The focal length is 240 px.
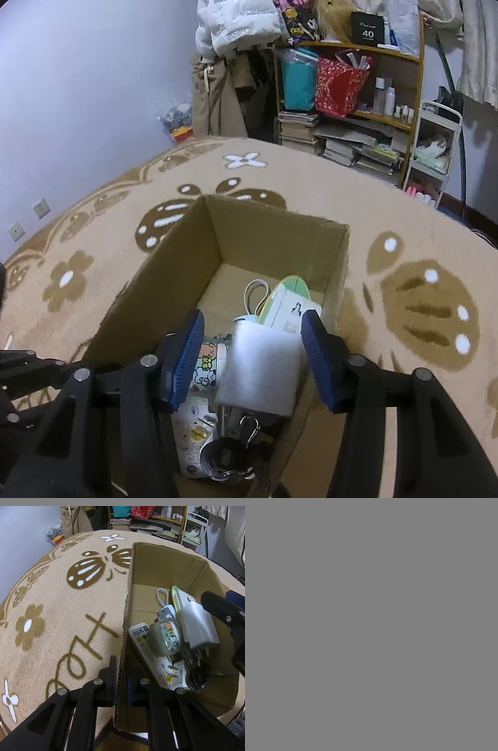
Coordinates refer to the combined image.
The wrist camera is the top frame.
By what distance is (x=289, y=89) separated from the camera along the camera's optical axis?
35.00 inches

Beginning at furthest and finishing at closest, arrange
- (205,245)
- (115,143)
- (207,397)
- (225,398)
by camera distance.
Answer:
(115,143)
(205,245)
(207,397)
(225,398)

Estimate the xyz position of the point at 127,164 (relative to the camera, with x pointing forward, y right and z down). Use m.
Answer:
(1.148, -0.689, -0.482)

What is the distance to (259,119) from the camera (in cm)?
120.6

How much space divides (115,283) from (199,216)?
0.173 m

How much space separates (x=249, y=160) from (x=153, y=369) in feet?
1.577

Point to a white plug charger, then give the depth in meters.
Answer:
(261,368), 0.140 meters

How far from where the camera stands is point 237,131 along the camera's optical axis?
1.160 meters

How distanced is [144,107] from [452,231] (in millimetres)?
1418

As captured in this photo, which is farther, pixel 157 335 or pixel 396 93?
pixel 396 93

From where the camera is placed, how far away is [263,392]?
0.426 feet

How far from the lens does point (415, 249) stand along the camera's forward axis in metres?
0.282

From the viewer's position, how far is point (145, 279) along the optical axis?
0.174 m

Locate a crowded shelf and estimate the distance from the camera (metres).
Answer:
(353, 76), 0.665 metres

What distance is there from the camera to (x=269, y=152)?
51.7 cm

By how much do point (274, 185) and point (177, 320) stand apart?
283mm

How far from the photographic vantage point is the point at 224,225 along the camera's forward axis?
0.794 feet

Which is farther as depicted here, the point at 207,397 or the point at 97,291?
the point at 97,291

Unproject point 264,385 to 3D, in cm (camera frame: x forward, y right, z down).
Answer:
(13.3, 1.0, 8.7)
